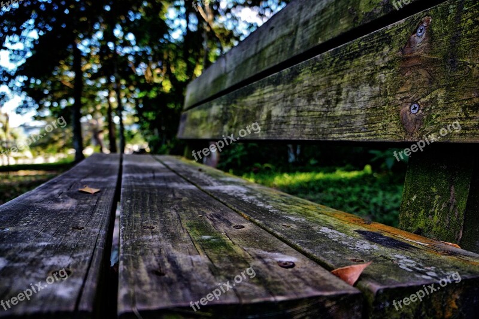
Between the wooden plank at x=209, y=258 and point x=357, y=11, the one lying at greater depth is point x=357, y=11.
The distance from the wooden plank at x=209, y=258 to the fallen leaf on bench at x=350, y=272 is 100 mm.
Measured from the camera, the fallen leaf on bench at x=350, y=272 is 234 mm away.
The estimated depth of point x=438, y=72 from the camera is 288 mm.
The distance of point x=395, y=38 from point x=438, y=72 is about 55 mm.
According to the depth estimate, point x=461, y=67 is 277 mm from the camera.
